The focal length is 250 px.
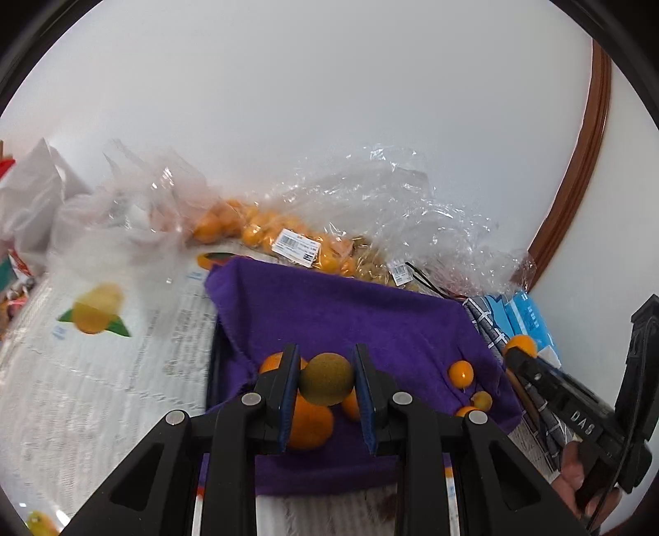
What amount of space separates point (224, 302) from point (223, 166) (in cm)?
26.3

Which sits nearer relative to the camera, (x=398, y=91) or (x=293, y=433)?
(x=293, y=433)

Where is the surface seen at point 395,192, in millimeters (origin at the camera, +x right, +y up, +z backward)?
(119, 159, -399)

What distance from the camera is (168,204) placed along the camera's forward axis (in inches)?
6.84

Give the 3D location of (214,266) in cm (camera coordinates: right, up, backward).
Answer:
(-12.8, 2.3, -27.3)

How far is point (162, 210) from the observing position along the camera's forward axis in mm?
177

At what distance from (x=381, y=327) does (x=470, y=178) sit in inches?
14.54

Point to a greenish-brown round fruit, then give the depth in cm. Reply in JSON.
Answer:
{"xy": [325, 379], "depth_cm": 10.5}

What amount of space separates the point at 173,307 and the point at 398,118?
420 millimetres

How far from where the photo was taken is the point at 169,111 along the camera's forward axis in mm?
270

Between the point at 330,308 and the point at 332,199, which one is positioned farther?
the point at 332,199

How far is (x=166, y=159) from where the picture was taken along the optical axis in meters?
0.175

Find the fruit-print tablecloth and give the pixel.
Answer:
(103, 351)

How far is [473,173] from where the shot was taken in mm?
409

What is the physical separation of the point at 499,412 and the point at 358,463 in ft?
0.668

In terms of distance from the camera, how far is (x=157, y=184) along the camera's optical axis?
165 millimetres

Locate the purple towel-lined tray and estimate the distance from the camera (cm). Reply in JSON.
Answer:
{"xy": [370, 317], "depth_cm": 30.8}

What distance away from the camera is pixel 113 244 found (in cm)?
23.5

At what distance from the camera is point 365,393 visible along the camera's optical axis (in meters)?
0.083

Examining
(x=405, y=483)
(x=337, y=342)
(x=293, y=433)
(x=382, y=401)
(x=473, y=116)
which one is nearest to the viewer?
(x=405, y=483)
